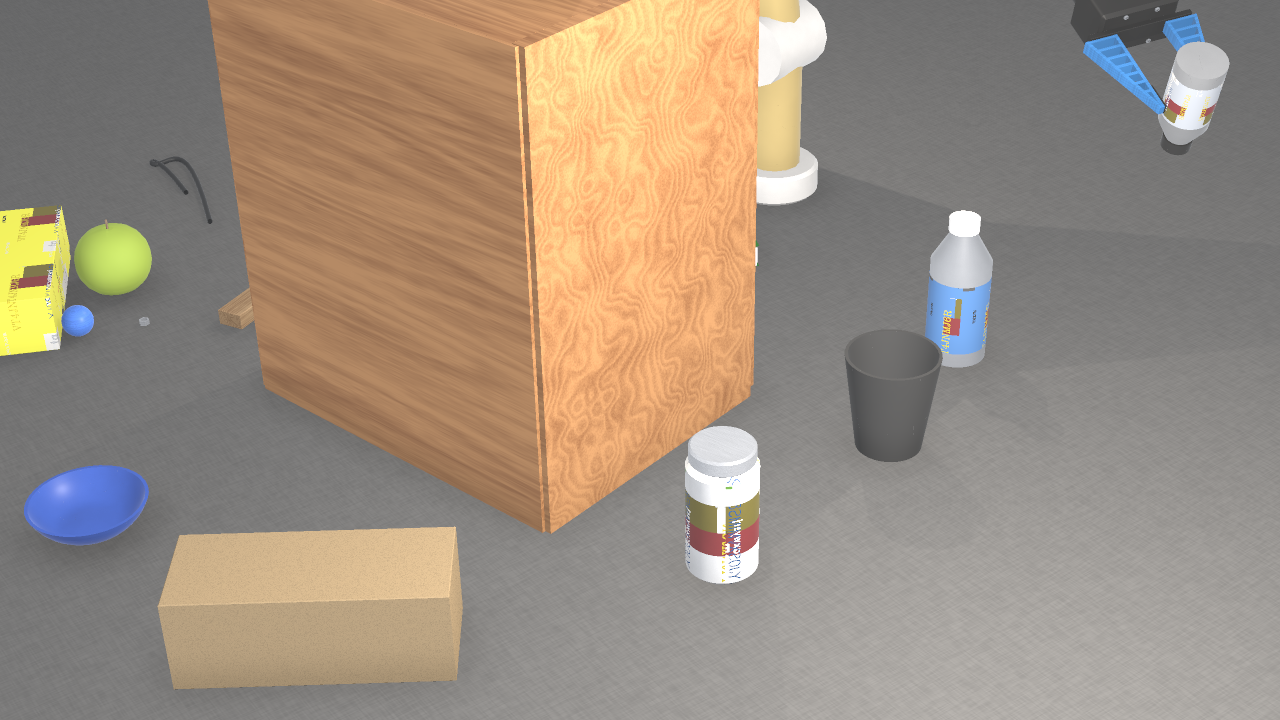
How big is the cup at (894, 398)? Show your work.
Actual size ≈ 12.2 cm
Edges: (894, 330), (894, 461)
Apparent size = 461 − 330 = 131 px
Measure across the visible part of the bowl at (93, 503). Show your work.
Actual size ≈ 10.6 cm
Edges: (26, 517), (148, 493)
Apparent size = √((148 − 26)² + (517 − 493)²) = 124 px
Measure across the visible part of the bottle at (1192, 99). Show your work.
Actual size ≈ 4.7 cm
Edges: (1165, 90), (1214, 106)
Apparent size = √((1214 − 1165)² + (106 − 90)²) = 52 px
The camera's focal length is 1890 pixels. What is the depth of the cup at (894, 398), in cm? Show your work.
Distance from the camera = focal length × actual size / apparent size = 1890 × 12.2 / 131 = 176.0 cm
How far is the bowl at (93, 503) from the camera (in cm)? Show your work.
Distance from the camera = focal length × actual size / apparent size = 1890 × 10.6 / 124 = 161.6 cm
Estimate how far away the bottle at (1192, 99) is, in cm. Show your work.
Distance from the camera = focal length × actual size / apparent size = 1890 × 4.7 / 52 = 170.8 cm
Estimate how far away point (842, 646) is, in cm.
152.2
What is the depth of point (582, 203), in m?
1.534
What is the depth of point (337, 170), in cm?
163.4
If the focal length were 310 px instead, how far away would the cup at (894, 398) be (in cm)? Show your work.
Distance from the camera = focal length × actual size / apparent size = 310 × 12.2 / 131 = 28.9 cm
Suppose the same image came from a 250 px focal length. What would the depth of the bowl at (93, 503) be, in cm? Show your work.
Distance from the camera = focal length × actual size / apparent size = 250 × 10.6 / 124 = 21.4 cm
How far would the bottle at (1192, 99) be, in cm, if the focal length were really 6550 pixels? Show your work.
Distance from the camera = focal length × actual size / apparent size = 6550 × 4.7 / 52 = 592.0 cm
